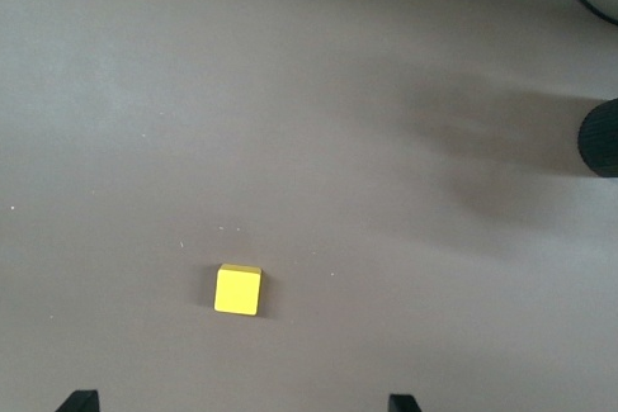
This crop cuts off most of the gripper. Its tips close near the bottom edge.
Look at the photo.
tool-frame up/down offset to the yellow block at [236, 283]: Down: 2.1 inches
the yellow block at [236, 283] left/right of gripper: Left
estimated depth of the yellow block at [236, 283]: 22.7 inches
